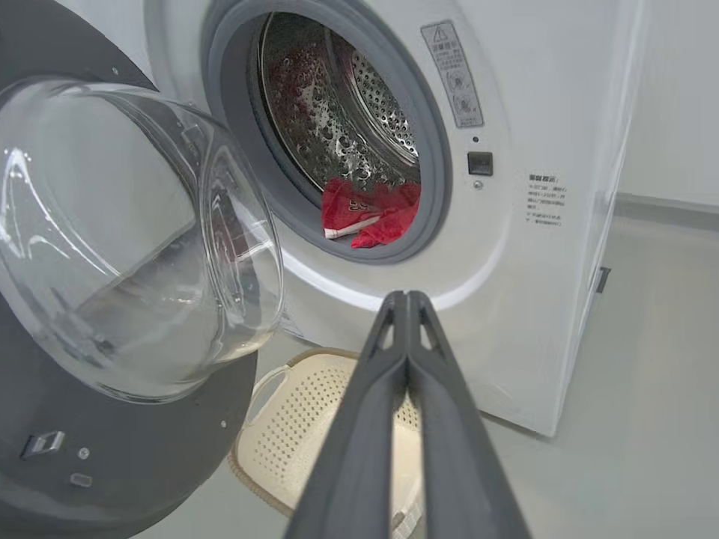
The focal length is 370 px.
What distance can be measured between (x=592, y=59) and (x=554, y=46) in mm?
24

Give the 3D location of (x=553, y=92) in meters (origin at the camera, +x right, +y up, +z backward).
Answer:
(0.130, 0.120, -0.245)

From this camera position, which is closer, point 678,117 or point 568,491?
point 568,491

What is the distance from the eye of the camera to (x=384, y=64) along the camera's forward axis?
0.314 m

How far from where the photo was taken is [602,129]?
241mm

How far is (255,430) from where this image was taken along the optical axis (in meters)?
0.552

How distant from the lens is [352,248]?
502 mm

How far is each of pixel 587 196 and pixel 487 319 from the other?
18.9cm

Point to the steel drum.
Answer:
(347,97)

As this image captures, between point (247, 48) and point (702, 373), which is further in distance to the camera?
point (702, 373)

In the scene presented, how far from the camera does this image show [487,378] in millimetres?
499

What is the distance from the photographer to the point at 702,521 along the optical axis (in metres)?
0.413

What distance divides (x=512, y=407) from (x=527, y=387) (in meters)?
0.066

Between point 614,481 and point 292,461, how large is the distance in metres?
0.504

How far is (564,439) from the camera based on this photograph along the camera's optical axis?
540 mm

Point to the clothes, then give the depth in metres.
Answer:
(369, 212), 0.544 metres

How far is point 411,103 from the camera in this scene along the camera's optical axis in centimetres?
32.3

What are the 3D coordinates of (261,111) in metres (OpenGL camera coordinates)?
(-0.127, 0.204, -0.508)

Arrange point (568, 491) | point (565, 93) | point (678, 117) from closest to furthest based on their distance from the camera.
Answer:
point (565, 93) → point (568, 491) → point (678, 117)
